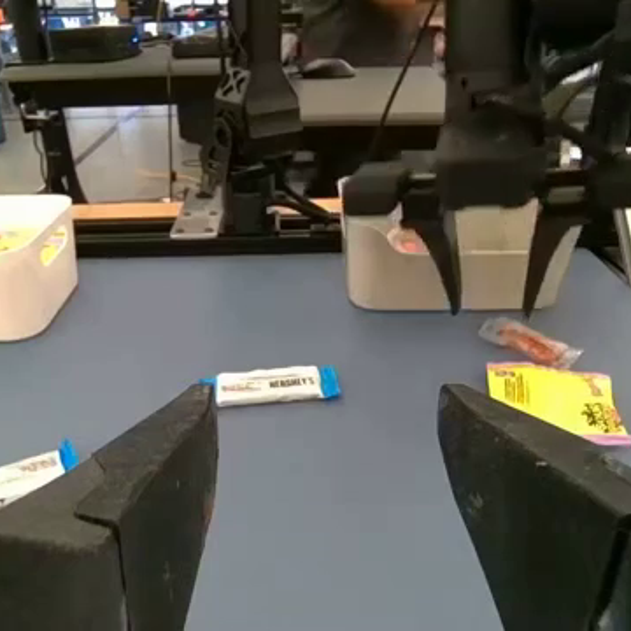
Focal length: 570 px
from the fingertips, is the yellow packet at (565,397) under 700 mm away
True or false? True.
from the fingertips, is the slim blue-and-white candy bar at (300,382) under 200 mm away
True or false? False.
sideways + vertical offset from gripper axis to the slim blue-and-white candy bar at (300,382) Right 3 mm; down 117 mm.
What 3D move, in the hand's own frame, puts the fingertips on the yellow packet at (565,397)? Right 171 mm; down 113 mm; forward 227 mm.
